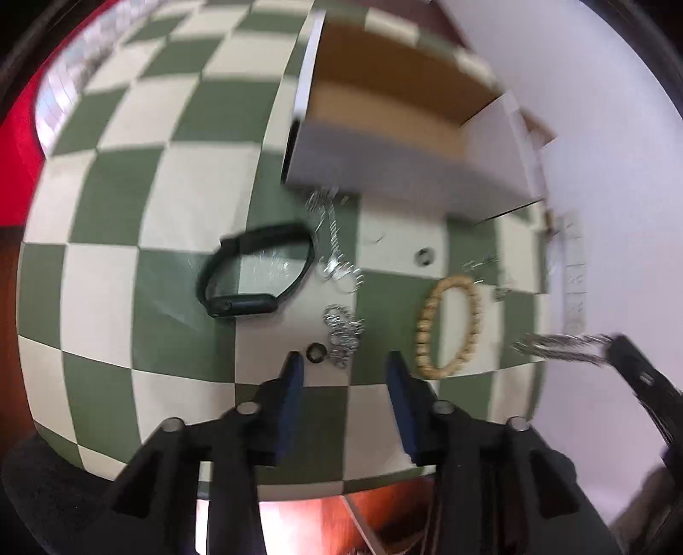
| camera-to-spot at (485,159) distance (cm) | 19.7 |
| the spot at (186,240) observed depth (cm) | 14.1 |
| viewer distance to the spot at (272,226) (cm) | 14.1 |
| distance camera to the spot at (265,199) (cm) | 15.8 |
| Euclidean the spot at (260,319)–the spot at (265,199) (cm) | 7.7 |
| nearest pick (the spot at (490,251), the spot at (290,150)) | spot at (290,150) |
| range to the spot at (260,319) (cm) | 15.3 |
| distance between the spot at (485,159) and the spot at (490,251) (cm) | 8.7 |
